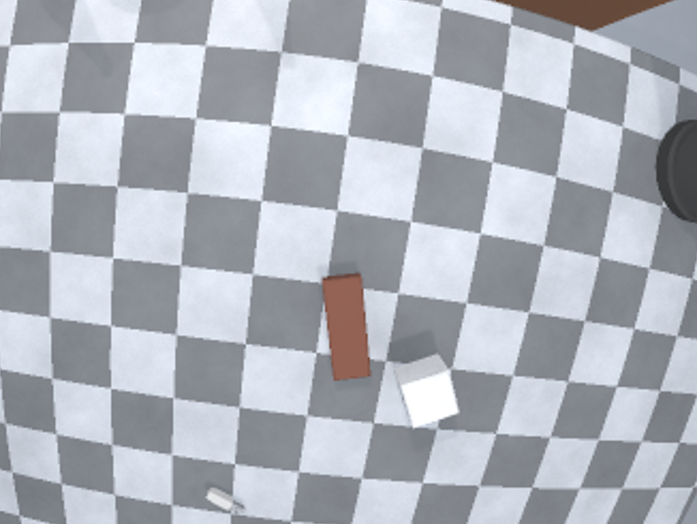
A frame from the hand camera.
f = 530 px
Q1. Work out how far the plug at pixel (x=225, y=501) is from the cube at pixel (x=426, y=390).
A1. 198 millimeters

Q2. how far is it the spot at pixel (x=140, y=193) to the block at pixel (x=347, y=326)
A2. 182 millimeters

Q3. How far is the spot at pixel (x=251, y=150) from where the picture was taken?
A3. 369 millimeters

Q4. I'd like the distance from the camera to the spot at pixel (x=140, y=193).
A4. 367 millimeters

